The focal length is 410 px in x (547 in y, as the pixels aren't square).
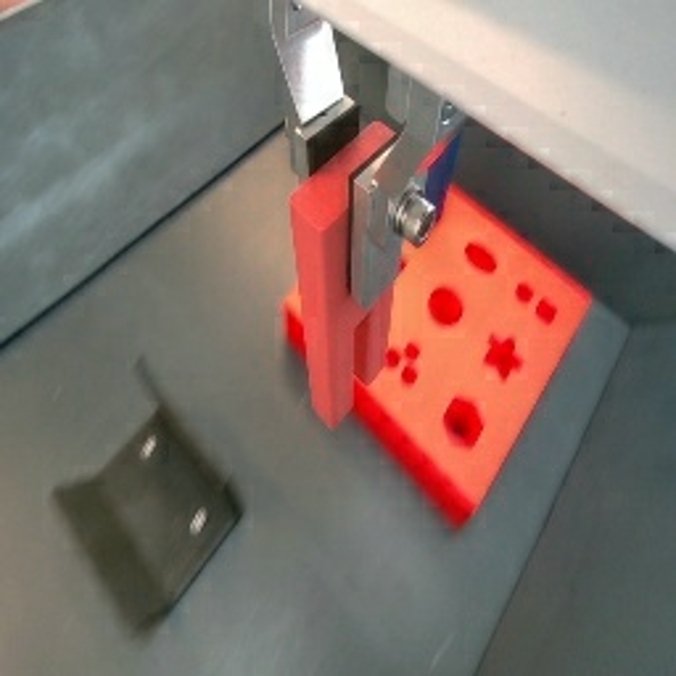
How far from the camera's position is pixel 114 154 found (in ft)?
1.604

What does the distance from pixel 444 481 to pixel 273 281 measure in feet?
0.846

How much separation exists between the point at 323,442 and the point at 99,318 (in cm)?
27.5

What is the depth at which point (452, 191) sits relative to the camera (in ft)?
1.604

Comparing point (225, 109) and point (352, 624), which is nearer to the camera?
point (352, 624)

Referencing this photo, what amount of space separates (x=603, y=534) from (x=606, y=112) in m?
0.365

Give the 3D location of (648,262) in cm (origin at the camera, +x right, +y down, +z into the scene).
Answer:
(34.3, -6.1, 44.1)

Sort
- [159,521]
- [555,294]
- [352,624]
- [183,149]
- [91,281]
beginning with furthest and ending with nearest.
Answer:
[183,149] → [91,281] → [555,294] → [159,521] → [352,624]

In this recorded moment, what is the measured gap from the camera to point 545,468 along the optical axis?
403 mm

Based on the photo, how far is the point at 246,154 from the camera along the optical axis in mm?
579

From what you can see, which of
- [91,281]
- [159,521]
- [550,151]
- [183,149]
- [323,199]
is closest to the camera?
[550,151]

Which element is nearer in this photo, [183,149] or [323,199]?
[323,199]

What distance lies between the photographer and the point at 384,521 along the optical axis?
37.8cm

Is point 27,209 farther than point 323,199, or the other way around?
point 27,209

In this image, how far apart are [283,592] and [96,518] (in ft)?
0.548

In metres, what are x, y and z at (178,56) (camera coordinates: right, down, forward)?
(-0.194, -0.270, 0.523)

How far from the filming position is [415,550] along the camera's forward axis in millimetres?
368

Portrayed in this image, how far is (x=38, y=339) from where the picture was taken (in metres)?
0.447

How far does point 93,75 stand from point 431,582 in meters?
0.547

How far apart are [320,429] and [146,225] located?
0.295 meters

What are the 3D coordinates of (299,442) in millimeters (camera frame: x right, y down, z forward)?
(-30, 77, 407)

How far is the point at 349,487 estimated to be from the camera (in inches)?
15.37

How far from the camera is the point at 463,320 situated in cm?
41.2
